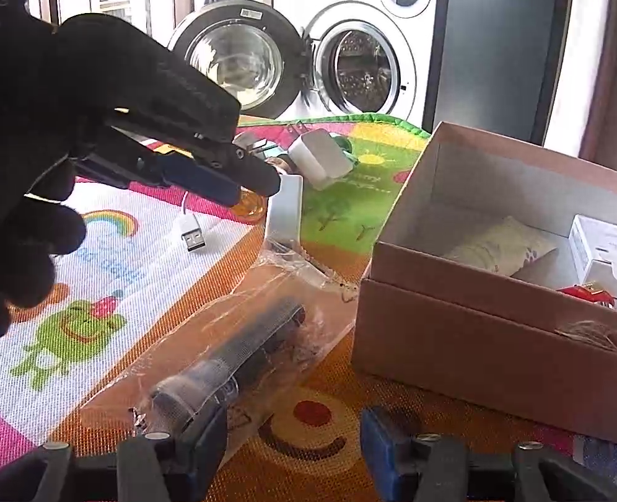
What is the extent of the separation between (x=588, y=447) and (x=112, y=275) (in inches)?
10.91

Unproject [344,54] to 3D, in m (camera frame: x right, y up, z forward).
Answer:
(0.133, 0.714, 1.563)

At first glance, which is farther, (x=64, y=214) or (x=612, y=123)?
(x=612, y=123)

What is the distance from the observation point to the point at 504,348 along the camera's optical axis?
0.562 feet

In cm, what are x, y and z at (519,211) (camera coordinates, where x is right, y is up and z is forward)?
(16.3, 3.4, 33.3)

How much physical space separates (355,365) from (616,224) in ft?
0.817

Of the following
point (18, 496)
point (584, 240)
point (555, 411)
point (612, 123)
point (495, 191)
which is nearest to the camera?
point (18, 496)

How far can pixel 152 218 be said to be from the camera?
0.321 metres

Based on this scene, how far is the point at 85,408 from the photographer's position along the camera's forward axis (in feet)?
0.597

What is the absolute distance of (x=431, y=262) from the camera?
0.169 metres

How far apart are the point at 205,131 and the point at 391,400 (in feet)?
0.478

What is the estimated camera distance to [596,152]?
114.3 centimetres

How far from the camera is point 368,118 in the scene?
1.626ft

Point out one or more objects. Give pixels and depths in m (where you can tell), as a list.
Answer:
- clear bag [233,358]
- colourful mat [99,315]: 0.235 m
- box [552,334]: 0.159 m

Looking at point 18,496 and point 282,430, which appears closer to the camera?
point 18,496

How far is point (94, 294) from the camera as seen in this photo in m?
0.249

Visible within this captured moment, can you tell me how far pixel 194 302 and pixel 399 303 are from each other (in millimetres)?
120

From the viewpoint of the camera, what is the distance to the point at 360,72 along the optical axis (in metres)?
1.547
